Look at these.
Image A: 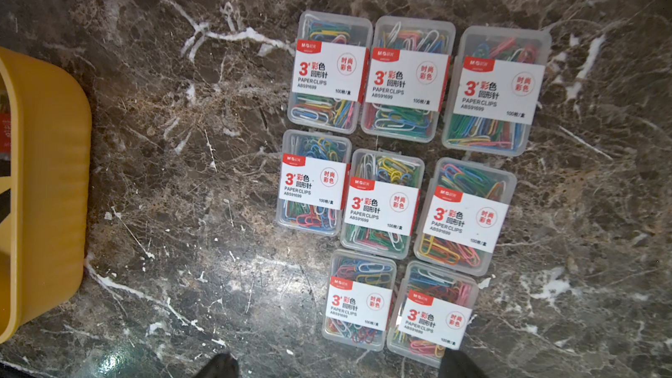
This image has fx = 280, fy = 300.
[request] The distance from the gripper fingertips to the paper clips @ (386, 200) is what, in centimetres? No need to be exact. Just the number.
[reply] 12
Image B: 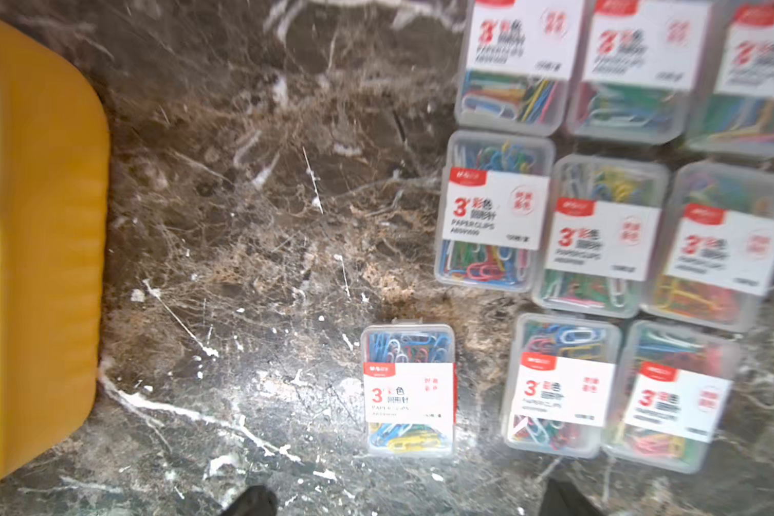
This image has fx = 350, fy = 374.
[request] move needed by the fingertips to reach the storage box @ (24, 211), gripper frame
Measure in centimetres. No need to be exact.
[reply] left: 18; up: 5; forward: 9
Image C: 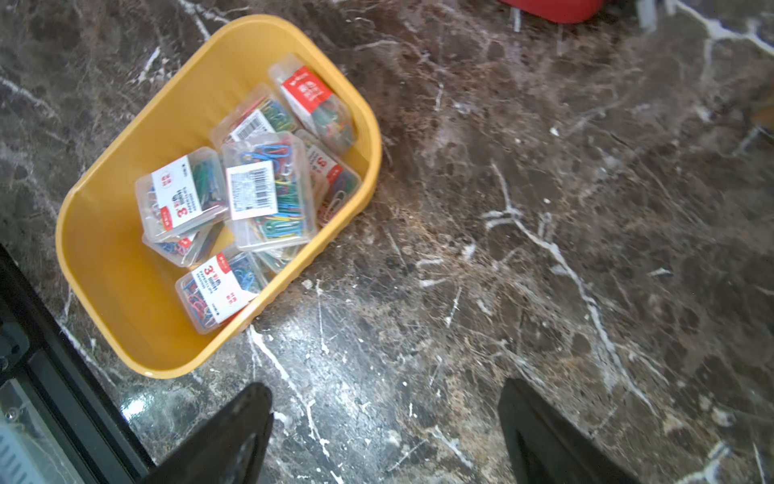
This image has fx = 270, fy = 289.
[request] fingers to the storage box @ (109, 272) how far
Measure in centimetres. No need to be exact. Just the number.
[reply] 26
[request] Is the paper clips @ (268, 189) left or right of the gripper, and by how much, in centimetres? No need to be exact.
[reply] left: 8
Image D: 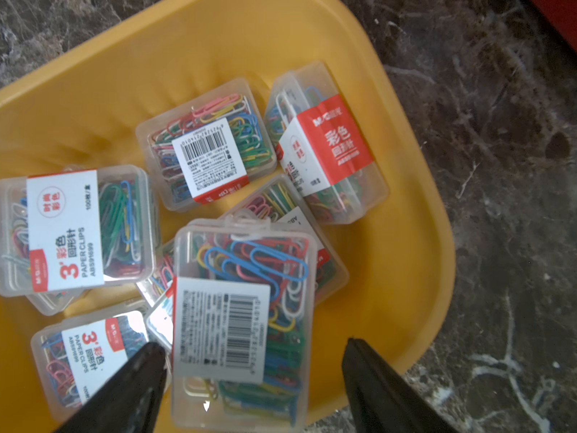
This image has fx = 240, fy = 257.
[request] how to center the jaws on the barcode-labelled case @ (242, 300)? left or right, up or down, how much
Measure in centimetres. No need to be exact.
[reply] left: 0; up: 3
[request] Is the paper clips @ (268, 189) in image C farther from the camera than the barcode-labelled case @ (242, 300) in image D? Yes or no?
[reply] yes
